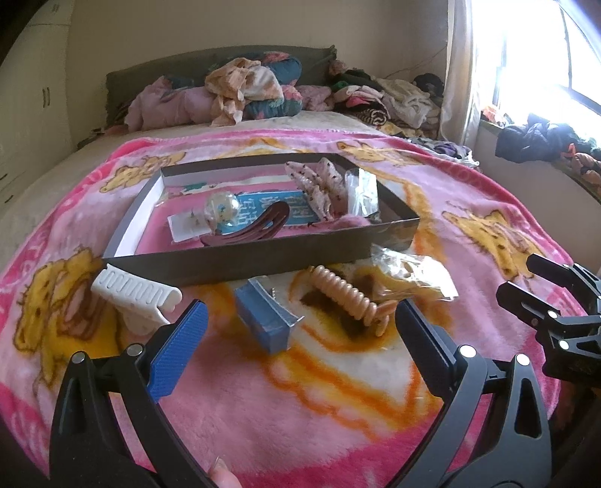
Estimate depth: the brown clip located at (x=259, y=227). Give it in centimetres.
23.1 centimetres from the camera.

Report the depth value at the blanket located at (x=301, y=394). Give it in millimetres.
Depth: 117 millimetres.

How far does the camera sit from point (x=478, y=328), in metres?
Around 0.146 metres.

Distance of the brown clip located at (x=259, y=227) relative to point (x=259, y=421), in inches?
Estimated: 6.9 inches.

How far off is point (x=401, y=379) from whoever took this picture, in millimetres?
The camera is 123 millimetres from point (x=401, y=379).

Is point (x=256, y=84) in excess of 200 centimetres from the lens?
No

